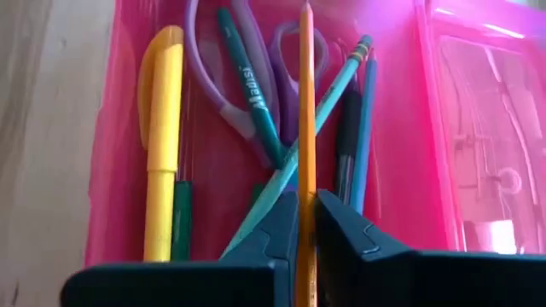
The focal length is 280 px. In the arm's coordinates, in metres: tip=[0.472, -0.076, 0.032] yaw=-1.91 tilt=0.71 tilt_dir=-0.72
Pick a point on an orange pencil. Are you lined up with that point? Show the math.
Orange pencil: at (306, 102)
Going straight down, the gripper lands at: (286, 207)
Error right in the picture ~ -0.008 m, ignoring height (the point only appears right of the landing spot because of the viewpoint)
Error up in the picture ~ 0.031 m
Picture right, in the arm's axes = (cos(yaw), sin(yaw)) = (cos(-1.91), sin(-1.91)) = (-0.333, -0.943)
Picture up, in the arm's axes = (-sin(yaw), cos(yaw)) = (0.943, -0.333)
Move = error right * picture right + error up * picture up = -0.008 * (-0.333, -0.943) + 0.031 * (0.943, -0.333) = (0.032, -0.003) m
New position = tip + move = (0.472, -0.076) + (0.032, -0.003) = (0.504, -0.079) m
Distance to move = sqrt(0.032**2 + (-0.003)**2) = 0.032 m
Lined up (within 0.02 m)? 0.032 >= 0.02, so no
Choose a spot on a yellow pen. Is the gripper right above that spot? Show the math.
Yellow pen: at (160, 128)
Going straight down, the gripper lands at: (286, 207)
Error right in the picture ~ -0.057 m
Error up in the picture ~ 0.027 m
Picture right, in the arm's axes = (cos(yaw), sin(yaw)) = (cos(-1.91), sin(-1.91)) = (-0.333, -0.943)
Picture up, in the arm's axes = (-sin(yaw), cos(yaw)) = (0.943, -0.333)
Move = error right * picture right + error up * picture up = -0.057 * (-0.333, -0.943) + 0.027 * (0.943, -0.333) = (0.044, 0.045) m
New position = tip + move = (0.472, -0.076) + (0.044, 0.045) = (0.516, -0.031) m
Distance to move = sqrt(0.044**2 + 0.045**2) = 0.063 m
Lined up (within 0.02 m)? 0.063 >= 0.02, so no
